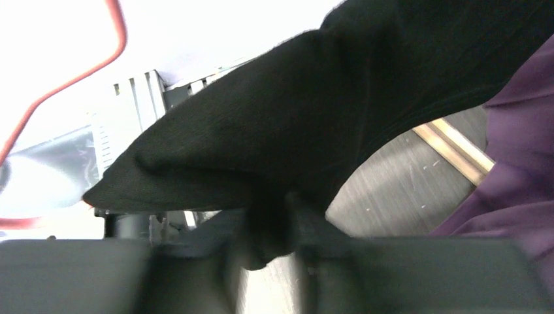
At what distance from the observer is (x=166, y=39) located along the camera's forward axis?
46.4cm

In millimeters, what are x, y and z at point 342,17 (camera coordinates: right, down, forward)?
(29, -61, 120)

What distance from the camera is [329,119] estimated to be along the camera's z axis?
11.5 centimetres

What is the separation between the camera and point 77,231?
0.262 metres

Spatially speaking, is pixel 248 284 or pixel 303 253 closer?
pixel 303 253

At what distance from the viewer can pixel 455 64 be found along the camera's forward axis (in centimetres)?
13.8

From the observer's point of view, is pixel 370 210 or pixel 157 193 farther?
pixel 370 210

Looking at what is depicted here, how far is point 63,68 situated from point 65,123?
0.337 feet

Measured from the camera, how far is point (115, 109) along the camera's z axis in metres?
0.492

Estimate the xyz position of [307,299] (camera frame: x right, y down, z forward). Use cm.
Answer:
(0.9, 3.7, 7.4)

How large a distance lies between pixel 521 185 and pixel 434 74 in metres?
0.337

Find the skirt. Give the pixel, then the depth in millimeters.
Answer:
(294, 118), 108 millimeters

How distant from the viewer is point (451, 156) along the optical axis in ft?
1.288

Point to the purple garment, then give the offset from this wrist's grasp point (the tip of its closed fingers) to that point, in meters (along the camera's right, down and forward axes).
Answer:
(516, 183), offset (0.316, 0.012, 0.211)

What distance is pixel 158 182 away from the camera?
99mm

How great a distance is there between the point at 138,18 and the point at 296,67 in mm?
416

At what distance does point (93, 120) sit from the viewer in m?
0.491

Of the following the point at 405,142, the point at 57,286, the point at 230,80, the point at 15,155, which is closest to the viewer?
the point at 57,286

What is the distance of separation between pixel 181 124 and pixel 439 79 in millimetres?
125
